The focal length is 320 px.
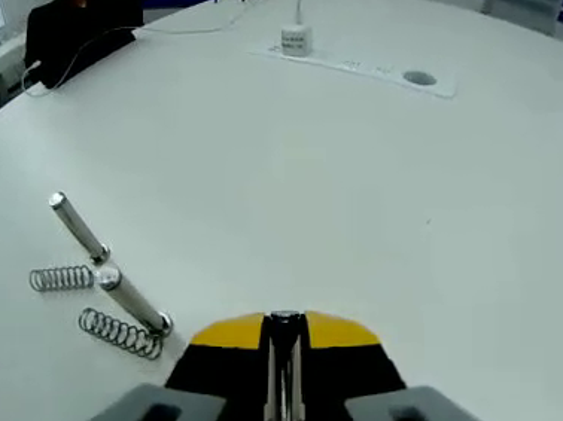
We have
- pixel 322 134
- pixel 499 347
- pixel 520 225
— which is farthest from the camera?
pixel 322 134

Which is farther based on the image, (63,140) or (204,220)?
(63,140)

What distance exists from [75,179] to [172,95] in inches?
6.19

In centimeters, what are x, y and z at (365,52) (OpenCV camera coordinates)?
(11.9, -21.8, 38.7)

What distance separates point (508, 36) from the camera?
0.477 metres

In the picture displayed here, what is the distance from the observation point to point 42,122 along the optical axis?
0.353 metres

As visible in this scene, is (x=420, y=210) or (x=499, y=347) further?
(x=420, y=210)

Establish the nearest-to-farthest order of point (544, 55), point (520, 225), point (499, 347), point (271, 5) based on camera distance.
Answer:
point (499, 347) < point (520, 225) < point (544, 55) < point (271, 5)

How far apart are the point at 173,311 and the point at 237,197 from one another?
94 mm

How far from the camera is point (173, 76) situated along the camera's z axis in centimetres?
38.6

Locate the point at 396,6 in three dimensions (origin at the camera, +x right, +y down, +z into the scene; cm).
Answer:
(28.5, -49.0, 60.8)

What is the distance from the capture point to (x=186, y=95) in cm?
34.0

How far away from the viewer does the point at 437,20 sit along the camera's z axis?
527 mm

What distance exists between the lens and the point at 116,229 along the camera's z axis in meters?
0.210

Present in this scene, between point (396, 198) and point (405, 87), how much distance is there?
0.179 metres

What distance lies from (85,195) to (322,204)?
0.201 meters

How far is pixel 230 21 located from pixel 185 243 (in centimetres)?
55.3

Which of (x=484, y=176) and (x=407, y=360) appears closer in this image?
(x=407, y=360)

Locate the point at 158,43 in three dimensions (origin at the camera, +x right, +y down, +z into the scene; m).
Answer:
(-0.245, -0.318, 0.515)

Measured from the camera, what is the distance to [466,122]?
0.861ft

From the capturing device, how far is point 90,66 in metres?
0.496

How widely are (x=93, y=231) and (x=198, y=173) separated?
3.87 inches

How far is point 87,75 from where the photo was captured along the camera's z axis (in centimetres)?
45.7
